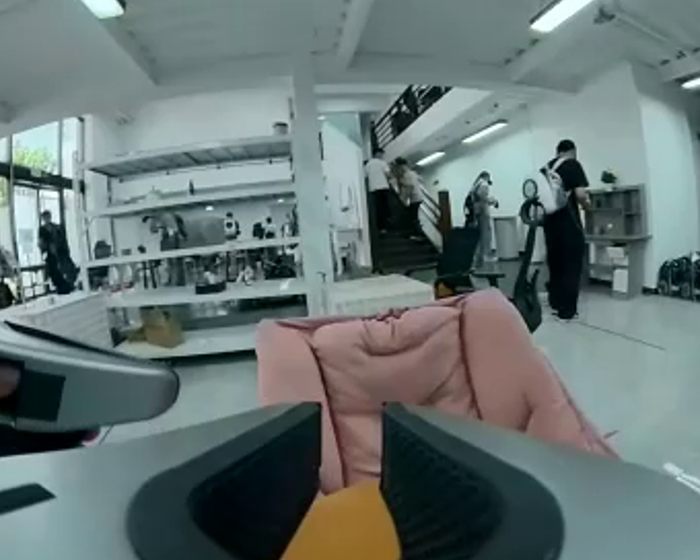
The distance between the lens and the spot at column 561, row 95 is 10.6 ft.
Looking through the camera, the pink chair @ column 410, row 351 is about 2.3 ft away.
In the comparison between the spot at column 178, row 83 and the spot at column 355, row 431, the closer to the camera is the spot at column 355, row 431.
Relative to the camera, the spot at column 480, row 54 sits at a depth of 8.9 ft.
In this photo, of the spot at column 108, row 40 and the spot at column 589, row 299, the one closer to the camera is the spot at column 108, row 40.
Relative to the camera, the spot at column 264, row 11 sits at a depth of 6.1 ft.
